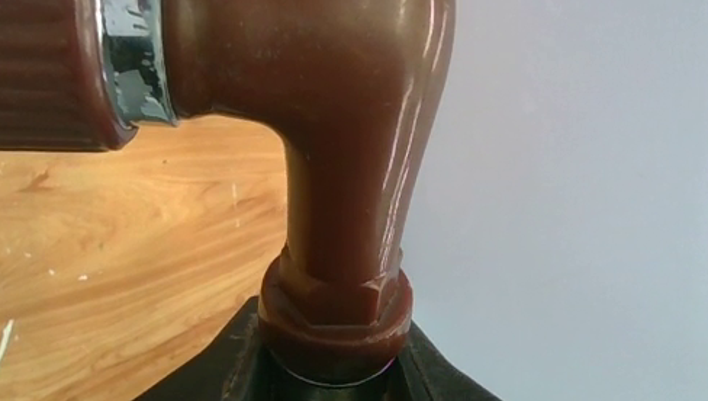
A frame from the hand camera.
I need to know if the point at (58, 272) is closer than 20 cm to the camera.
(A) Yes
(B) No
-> B
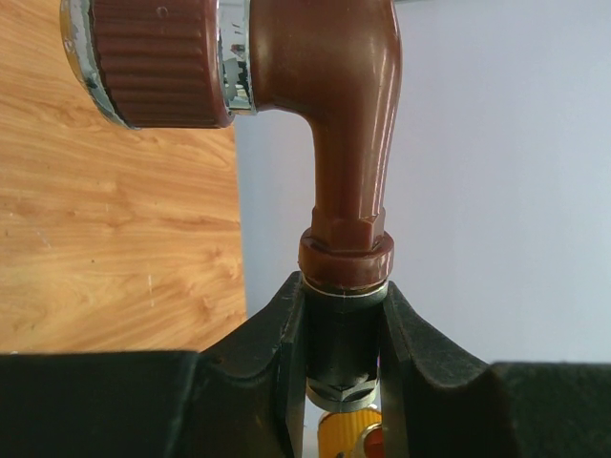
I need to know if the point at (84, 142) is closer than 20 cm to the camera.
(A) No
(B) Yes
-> A
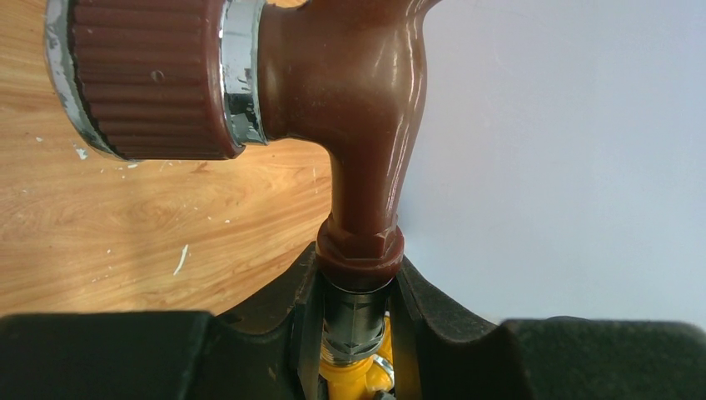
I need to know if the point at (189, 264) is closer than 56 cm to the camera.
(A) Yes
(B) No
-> A
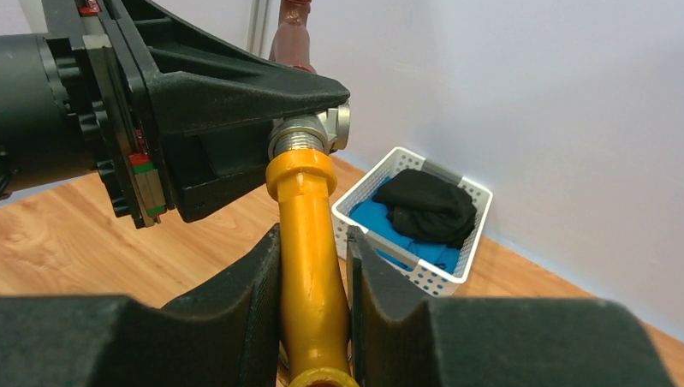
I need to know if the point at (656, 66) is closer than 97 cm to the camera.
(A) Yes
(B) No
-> A
